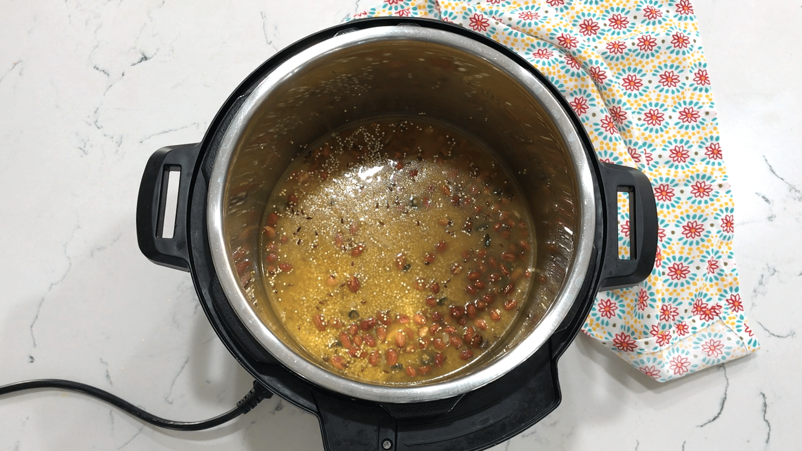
**Question:** The black pot handle at (157, 205) to the inner pot rim at (431, 388), how far?
**Answer:** 19.9 cm

**Question:** The point at (209, 90) to the point at (297, 326), how far?
**Answer:** 22.6 cm

**Question:** The point at (371, 204) to the point at (122, 138), how far?
**Answer:** 23.0 cm

**Question:** Which has the larger distance to the camera, the inner pot rim at (431, 388) or the point at (297, 326)?
**Answer:** the point at (297, 326)

**Question:** Can you tell me whether the black pot handle at (157, 205) or the point at (209, 90) is closer to the camera?
**Answer:** the black pot handle at (157, 205)

**Question:** Give me the depth of the point at (122, 138).
**Answer:** 53.1 cm

**Question:** What distance separates the point at (371, 204) from the camera?
**Answer:** 48.2 cm

